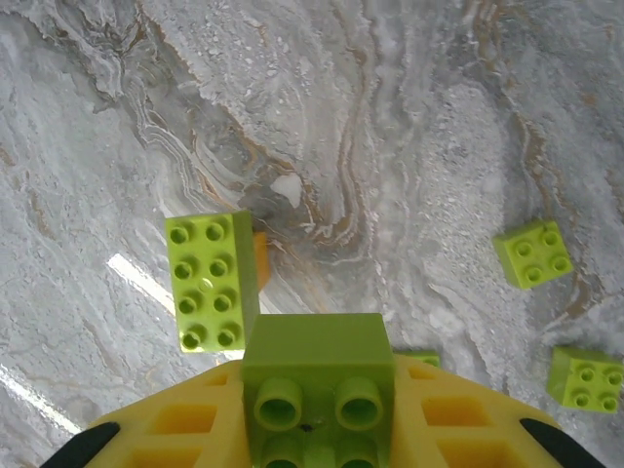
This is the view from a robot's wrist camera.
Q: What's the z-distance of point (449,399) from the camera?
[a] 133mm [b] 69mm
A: [b]
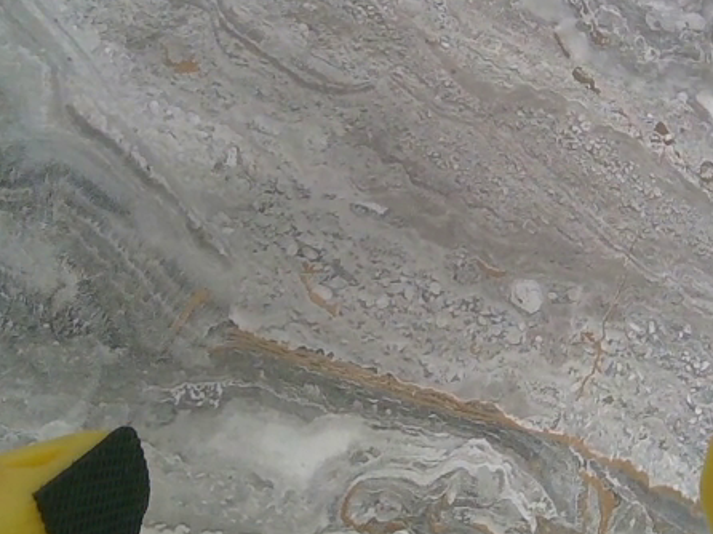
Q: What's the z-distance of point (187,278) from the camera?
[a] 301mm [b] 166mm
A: [b]
